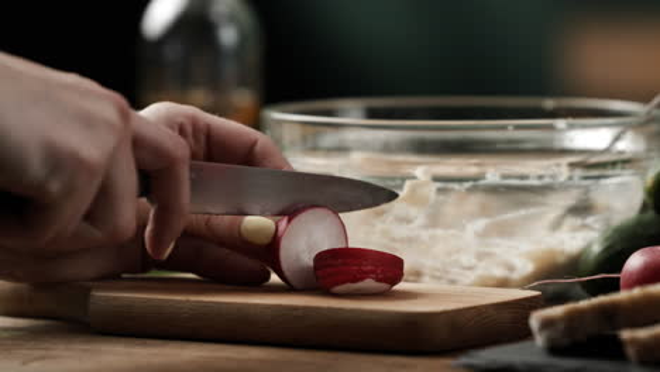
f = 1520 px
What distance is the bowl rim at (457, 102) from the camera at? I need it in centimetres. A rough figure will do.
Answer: 103 centimetres
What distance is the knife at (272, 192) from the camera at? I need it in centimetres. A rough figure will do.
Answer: 74 centimetres
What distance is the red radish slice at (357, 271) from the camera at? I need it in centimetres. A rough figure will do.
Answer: 70 centimetres
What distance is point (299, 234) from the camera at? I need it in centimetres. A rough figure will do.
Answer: 75 centimetres
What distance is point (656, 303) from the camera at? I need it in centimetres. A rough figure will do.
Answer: 63 centimetres
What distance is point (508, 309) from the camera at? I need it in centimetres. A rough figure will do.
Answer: 70 centimetres
